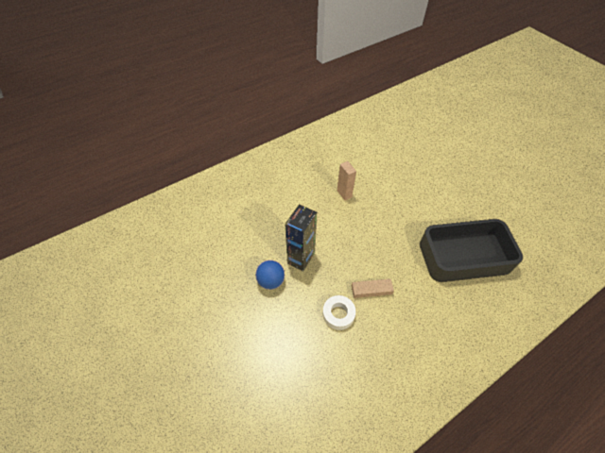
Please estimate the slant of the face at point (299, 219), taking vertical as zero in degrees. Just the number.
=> 90
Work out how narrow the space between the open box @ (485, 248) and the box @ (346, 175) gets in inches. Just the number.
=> 7.2
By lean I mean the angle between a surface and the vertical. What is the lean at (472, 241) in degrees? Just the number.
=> 90
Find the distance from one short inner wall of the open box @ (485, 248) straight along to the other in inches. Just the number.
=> 6.3
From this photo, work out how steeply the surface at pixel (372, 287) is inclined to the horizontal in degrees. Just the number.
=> 1
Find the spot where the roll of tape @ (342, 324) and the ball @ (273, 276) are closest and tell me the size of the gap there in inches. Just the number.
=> 3.6
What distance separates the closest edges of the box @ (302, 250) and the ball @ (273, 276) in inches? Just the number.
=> 0.9
